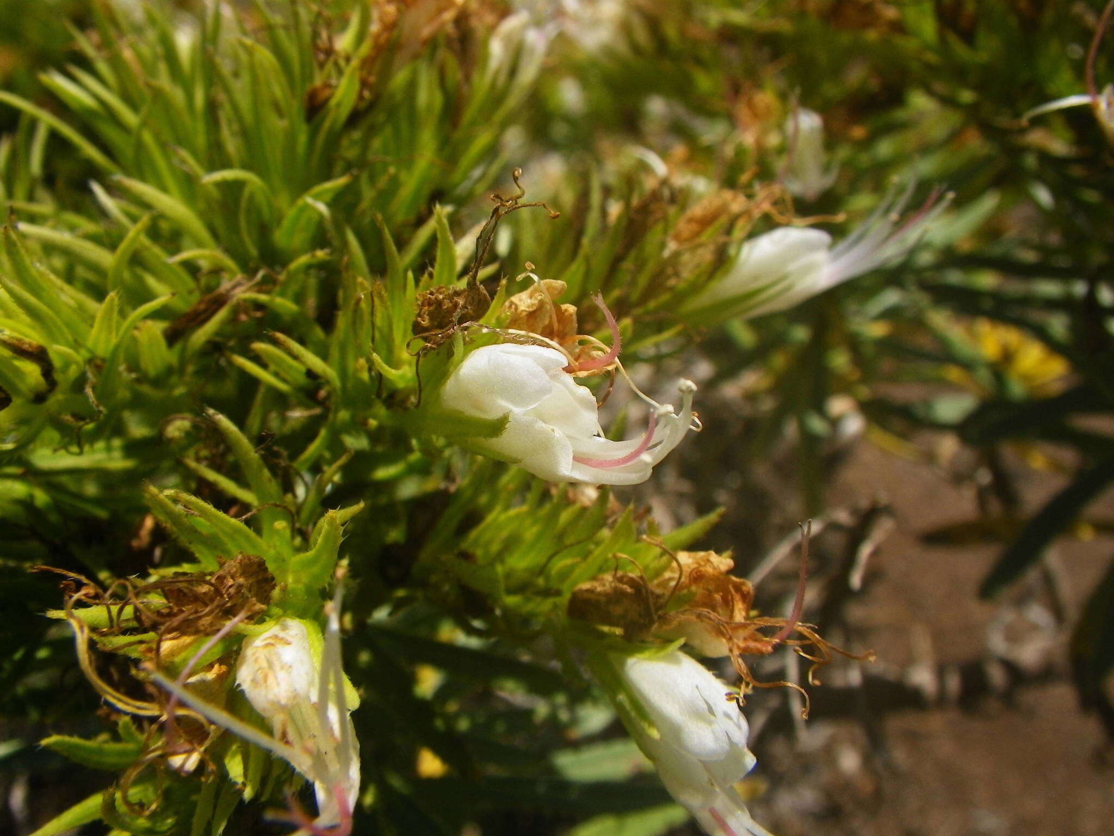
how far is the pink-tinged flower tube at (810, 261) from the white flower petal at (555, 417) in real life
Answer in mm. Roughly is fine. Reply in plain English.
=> I'd say 34 mm.
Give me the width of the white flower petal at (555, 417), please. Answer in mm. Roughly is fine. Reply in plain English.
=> About 8 mm.
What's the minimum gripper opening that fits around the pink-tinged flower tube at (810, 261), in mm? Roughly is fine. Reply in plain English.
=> 6 mm or so.
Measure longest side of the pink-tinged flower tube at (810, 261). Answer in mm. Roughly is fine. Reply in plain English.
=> 25 mm.
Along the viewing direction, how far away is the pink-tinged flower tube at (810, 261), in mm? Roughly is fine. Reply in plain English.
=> Depth: 98 mm.
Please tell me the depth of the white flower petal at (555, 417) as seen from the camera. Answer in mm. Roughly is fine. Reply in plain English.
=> It's about 77 mm away.
